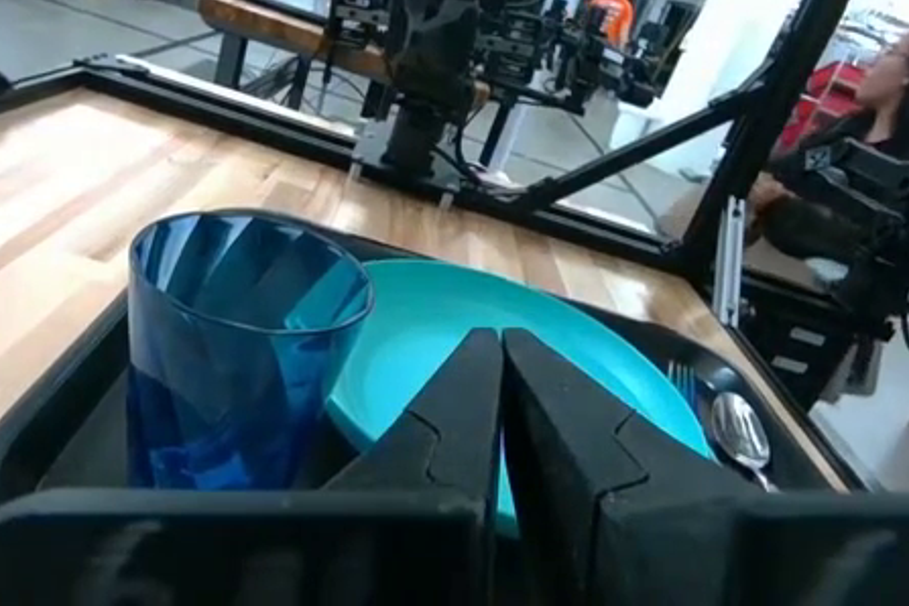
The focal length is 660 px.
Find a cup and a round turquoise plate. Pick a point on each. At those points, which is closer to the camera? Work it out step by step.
Cup: pixel (249, 289), depth ≈ 29.2 cm
Round turquoise plate: pixel (438, 299), depth ≈ 50.1 cm
Comparison: 29.2 < 50.1
Closer to the camera: cup
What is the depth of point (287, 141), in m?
0.750
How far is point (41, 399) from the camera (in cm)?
28.6
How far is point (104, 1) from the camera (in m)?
5.036
